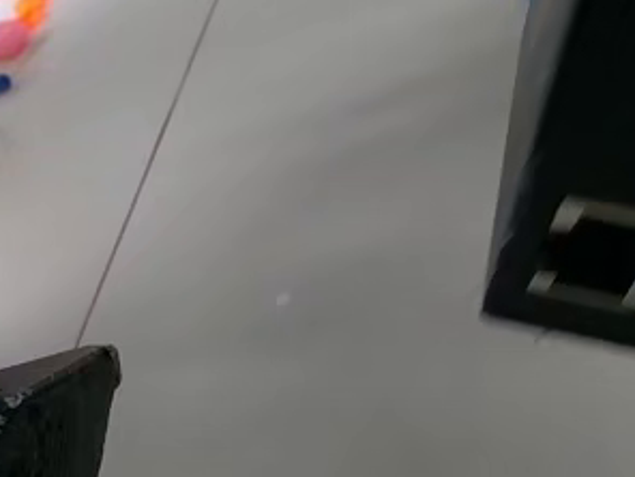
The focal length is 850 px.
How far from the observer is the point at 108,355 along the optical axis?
102 millimetres

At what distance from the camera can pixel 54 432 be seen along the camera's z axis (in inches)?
3.08

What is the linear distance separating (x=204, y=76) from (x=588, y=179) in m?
0.37

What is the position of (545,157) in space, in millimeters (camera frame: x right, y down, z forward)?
(18, -6, 67)

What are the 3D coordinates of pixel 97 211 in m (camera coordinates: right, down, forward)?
(-0.100, -0.012, 0.390)

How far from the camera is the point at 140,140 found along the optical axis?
41.3cm

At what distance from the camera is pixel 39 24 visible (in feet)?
1.95

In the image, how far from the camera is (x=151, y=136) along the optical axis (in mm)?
411

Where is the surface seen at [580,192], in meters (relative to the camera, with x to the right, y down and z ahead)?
(0.022, -0.004, 0.069)

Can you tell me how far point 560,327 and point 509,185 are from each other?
0.02 meters

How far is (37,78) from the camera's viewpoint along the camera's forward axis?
0.53 meters

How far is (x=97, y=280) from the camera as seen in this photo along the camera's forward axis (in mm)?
354

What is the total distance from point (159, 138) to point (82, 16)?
0.20m

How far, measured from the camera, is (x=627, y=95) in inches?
2.41

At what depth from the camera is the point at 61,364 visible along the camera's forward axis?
9.0 cm
